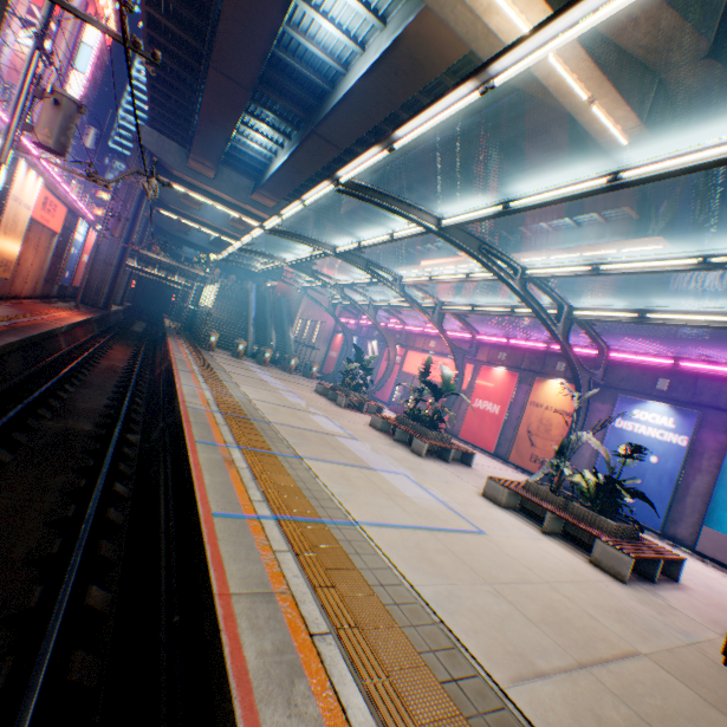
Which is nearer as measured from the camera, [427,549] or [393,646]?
[393,646]

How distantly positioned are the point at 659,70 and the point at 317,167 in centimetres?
1849

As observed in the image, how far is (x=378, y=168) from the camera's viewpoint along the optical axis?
83.9ft

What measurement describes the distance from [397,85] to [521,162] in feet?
28.2

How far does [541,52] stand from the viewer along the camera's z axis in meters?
4.13

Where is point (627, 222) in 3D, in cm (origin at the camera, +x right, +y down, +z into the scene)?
(1515, -806, 2173)

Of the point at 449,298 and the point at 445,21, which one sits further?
the point at 449,298

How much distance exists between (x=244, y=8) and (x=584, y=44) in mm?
12235

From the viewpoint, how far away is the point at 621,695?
4.14m

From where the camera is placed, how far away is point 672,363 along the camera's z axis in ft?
42.8

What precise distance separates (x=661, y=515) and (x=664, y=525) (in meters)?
0.32

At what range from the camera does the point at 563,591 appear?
631 centimetres

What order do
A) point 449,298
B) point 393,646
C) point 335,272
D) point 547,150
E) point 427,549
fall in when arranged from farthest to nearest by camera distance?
1. point 449,298
2. point 335,272
3. point 547,150
4. point 427,549
5. point 393,646

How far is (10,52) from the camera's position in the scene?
140 ft

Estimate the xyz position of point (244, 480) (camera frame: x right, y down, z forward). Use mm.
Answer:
(-2100, 2066, 6650)

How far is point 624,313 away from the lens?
11.9 metres

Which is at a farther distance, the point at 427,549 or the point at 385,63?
the point at 385,63

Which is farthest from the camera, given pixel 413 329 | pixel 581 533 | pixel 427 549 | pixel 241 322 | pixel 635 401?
pixel 241 322

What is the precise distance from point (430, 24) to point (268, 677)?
665 inches

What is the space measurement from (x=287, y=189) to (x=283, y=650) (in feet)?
106

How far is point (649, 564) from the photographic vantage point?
8367mm

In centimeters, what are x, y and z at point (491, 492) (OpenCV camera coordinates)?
(363, 368, 1073)

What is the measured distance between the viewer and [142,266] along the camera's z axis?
37720 millimetres
